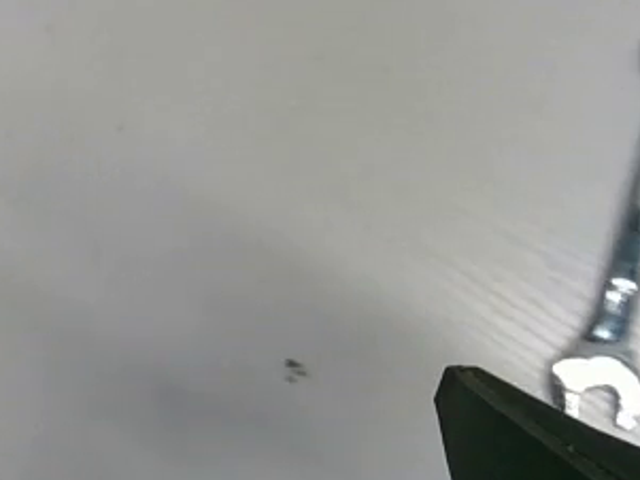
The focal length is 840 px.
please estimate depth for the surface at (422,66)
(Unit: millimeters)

350 mm

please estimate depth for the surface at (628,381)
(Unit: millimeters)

324 mm

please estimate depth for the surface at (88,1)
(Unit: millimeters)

374 mm

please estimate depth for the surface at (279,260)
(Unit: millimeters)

347 mm

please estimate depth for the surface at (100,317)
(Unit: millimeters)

354 mm

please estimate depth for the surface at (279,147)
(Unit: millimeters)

353 mm

